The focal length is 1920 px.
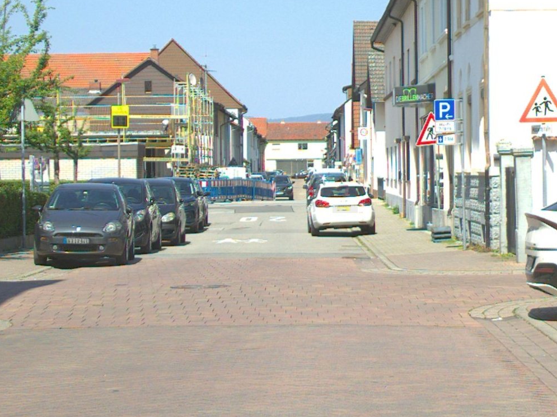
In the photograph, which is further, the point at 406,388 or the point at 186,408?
the point at 406,388

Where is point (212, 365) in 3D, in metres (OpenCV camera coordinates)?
(-0.53, 1.27, 15.61)

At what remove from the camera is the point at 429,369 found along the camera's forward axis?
15136 millimetres

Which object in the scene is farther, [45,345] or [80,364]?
[45,345]

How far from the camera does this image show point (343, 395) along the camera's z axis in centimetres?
1328

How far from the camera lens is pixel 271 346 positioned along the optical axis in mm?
17221

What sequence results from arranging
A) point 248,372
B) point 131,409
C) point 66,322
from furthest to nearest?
point 66,322 → point 248,372 → point 131,409

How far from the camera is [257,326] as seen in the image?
63.9ft

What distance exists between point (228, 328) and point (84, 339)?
5.15ft

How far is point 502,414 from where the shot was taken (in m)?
12.2

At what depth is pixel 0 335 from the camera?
19.8 meters

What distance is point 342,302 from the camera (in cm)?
2297

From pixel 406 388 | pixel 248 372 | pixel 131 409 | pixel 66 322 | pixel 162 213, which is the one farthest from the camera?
pixel 162 213

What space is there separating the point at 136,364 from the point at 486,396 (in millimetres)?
3656

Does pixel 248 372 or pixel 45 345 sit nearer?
pixel 248 372

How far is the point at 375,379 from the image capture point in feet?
47.1

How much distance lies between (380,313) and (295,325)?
2.17 meters

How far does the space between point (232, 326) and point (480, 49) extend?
2318cm

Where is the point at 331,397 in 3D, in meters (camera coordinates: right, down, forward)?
(0.37, 1.31, 13.33)

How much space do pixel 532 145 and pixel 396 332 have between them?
15553 mm

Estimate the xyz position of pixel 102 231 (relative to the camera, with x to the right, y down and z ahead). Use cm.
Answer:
(-315, 40, 3445)

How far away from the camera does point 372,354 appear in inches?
651

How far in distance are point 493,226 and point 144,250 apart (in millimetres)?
7691
